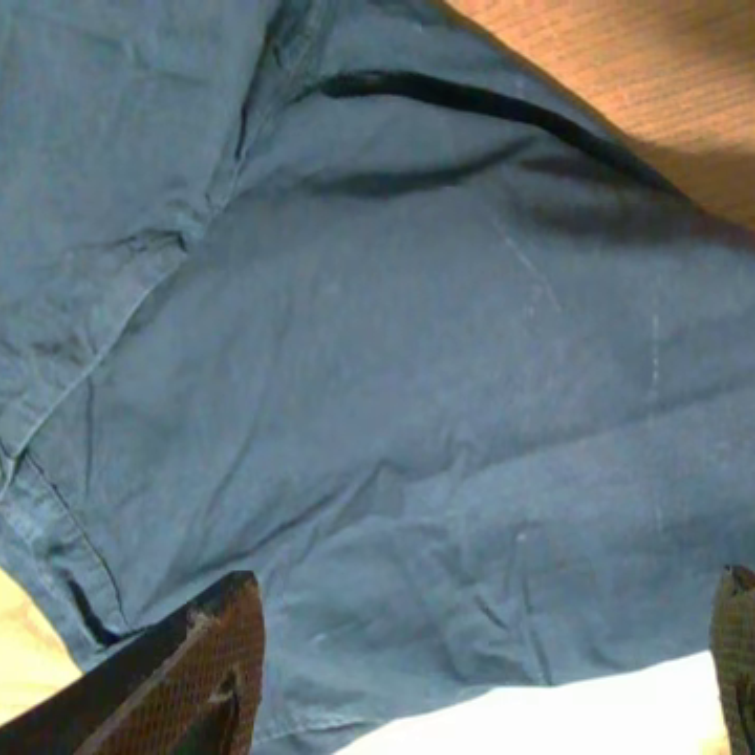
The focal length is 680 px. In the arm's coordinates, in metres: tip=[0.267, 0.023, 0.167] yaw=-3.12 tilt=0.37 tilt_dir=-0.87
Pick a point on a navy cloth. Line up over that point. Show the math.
Navy cloth: pixel (305, 324)
Spot straight below the gripper: (589, 405)
Error right in the picture ≈ -0.123 m
Error up in the picture ≈ 0.027 m
Picture right, in the arm's axes = (cos(yaw), sin(yaw)) = (cos(-3.12), sin(-3.12)) = (-1.000, -0.022)
Picture up, in the arm's axes = (-sin(yaw), cos(yaw)) = (0.022, -1.000)
Move = error right × picture right + error up × picture up = -0.123 × (-1.000, -0.022) + 0.027 × (0.022, -1.000) = (0.124, -0.024) m
Target = tip + move = (0.267, 0.023) + (0.124, -0.024) = (0.391, -0.001) m
Length of the move = √(0.124² + (-0.024)²) = 0.126 m
Lined up before moving (within 0.02 m)? 0.126 ≥ 0.02, so no
